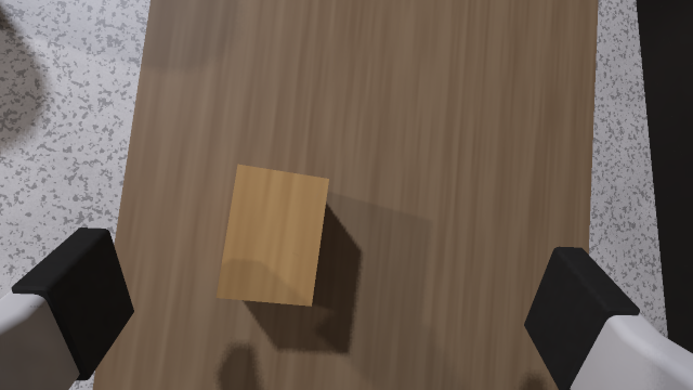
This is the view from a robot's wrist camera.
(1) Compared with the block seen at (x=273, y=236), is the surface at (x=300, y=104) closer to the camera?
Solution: no
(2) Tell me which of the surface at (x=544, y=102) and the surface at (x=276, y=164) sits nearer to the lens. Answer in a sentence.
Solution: In the comparison between the surface at (x=544, y=102) and the surface at (x=276, y=164), the closer to the camera is the surface at (x=276, y=164).
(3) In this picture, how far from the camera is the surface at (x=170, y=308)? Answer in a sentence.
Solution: The depth of the surface at (x=170, y=308) is 13.8 centimeters.
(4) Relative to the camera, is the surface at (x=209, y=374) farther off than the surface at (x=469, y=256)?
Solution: no
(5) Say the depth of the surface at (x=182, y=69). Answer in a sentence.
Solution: Looking through the camera, the surface at (x=182, y=69) is about 14.4 centimeters away.
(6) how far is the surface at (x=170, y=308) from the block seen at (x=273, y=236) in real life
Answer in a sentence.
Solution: A straight line from the block seen at (x=273, y=236) to the surface at (x=170, y=308) would be 5.8 centimeters long.
